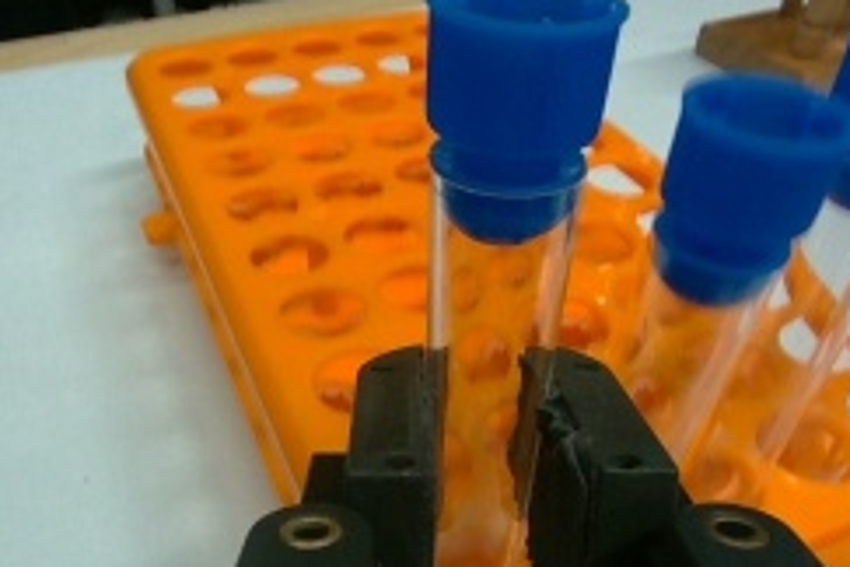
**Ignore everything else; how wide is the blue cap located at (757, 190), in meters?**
0.013 m

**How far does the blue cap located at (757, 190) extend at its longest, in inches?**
0.8 in

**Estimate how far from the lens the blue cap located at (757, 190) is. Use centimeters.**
6.4 cm

